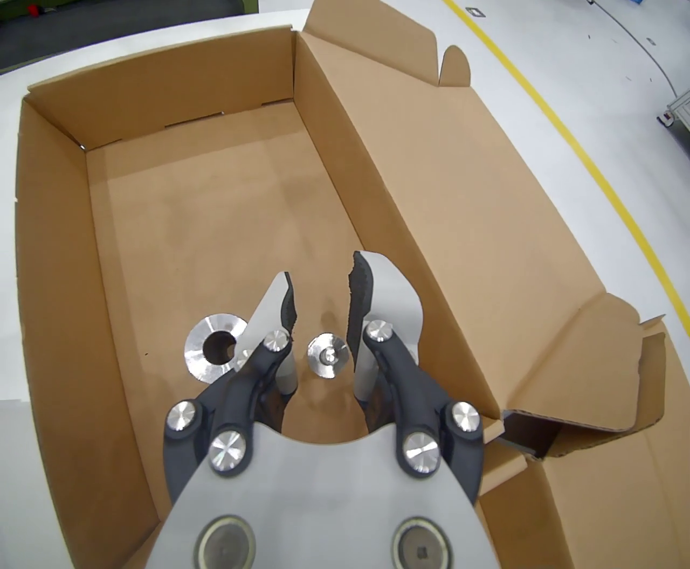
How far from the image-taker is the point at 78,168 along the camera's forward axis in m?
0.21

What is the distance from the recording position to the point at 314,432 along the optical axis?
0.18 meters

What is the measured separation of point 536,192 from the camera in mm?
293

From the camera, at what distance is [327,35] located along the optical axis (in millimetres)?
217

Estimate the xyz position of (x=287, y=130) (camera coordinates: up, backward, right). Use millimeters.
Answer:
(140, -250, -48)

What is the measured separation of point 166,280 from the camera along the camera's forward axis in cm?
19.8

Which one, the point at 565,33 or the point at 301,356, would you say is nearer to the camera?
the point at 301,356

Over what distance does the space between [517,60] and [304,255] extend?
6.732 feet

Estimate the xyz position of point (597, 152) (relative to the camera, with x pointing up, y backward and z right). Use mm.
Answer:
(649, -1255, 1388)

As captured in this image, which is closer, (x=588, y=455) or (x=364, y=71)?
(x=588, y=455)

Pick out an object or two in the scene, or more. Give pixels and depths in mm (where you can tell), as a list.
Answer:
- larger metal ring [208, 354]
- cardboard box [474, 215]: 203 mm

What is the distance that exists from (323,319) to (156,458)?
0.471 feet

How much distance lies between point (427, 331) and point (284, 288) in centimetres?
10.7

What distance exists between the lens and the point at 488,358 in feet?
0.46

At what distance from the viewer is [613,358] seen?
159 millimetres

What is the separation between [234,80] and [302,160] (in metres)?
0.09

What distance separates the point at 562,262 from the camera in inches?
10.31

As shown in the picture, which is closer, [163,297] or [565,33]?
[163,297]
